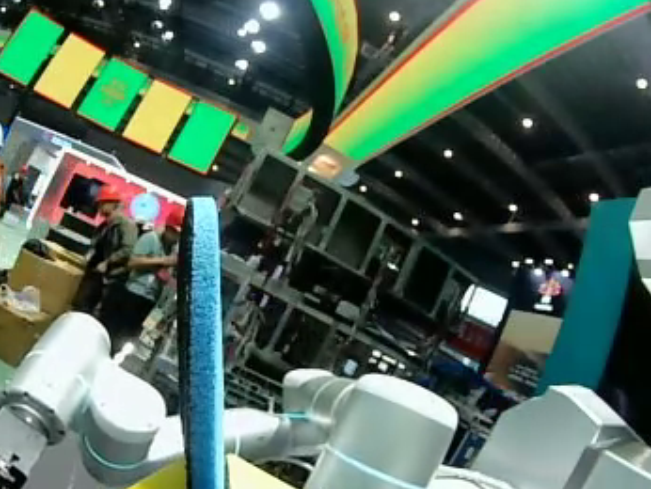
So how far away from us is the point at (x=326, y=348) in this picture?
Somewhere near 246.9 centimetres.
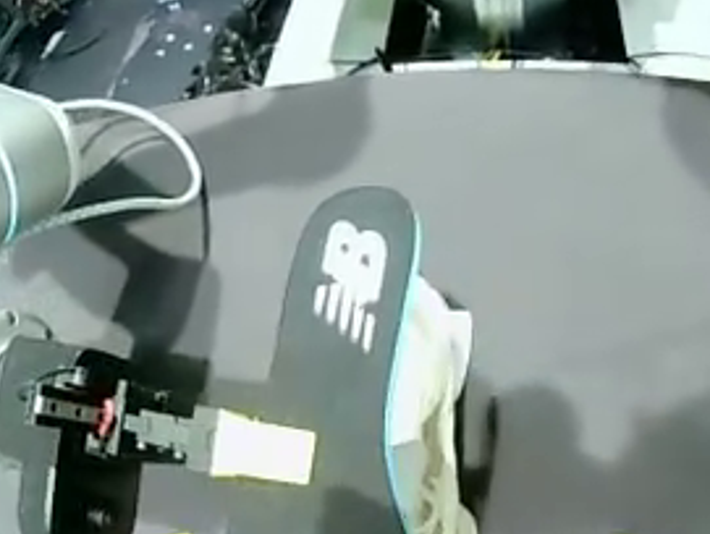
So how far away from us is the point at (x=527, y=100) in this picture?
Somewhere near 52.7 centimetres.
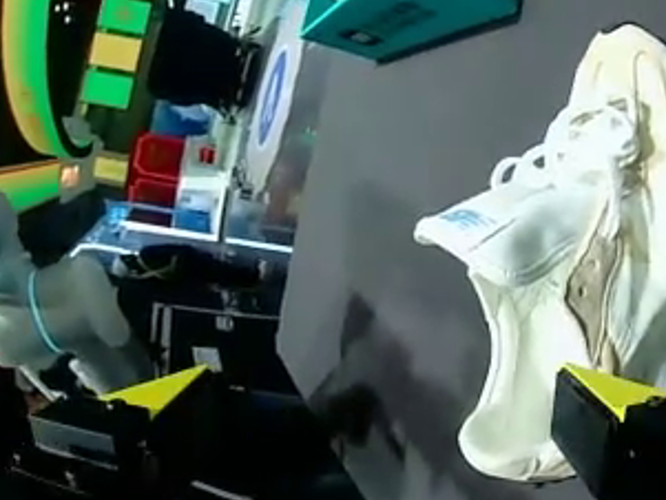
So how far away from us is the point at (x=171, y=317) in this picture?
Somewhere near 270.6 centimetres.
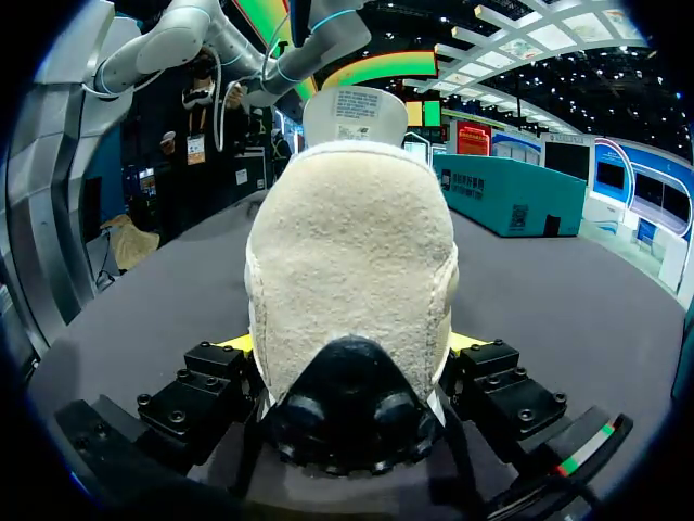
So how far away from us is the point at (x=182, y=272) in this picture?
Somewhere near 23.3 centimetres.
